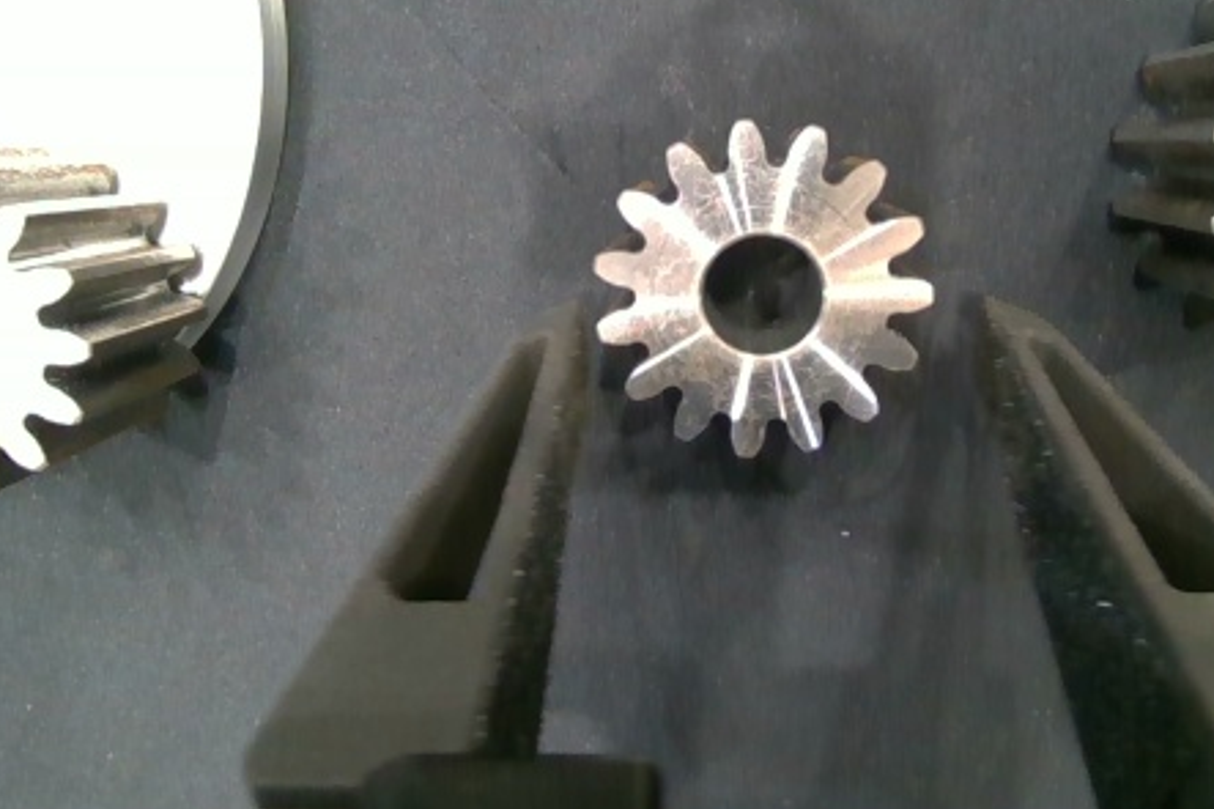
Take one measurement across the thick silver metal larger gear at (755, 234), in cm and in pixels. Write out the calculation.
Real span ≈ 3.6 cm
Edge pixels: (742, 121), (778, 418)
Span in pixels = sqrt((778 - 742)^2 + (418 - 121)^2) = 299 px
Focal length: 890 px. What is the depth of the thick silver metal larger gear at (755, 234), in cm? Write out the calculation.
Distance = focal length * real span / span in pixels = 890 * 3.6 / 299 = 10.7 cm
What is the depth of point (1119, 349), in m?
0.13
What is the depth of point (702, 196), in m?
0.11
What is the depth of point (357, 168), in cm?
13.2
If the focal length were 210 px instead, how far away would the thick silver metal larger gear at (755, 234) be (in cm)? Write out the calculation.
Distance = focal length * real span / span in pixels = 210 * 3.6 / 299 = 2.5 cm
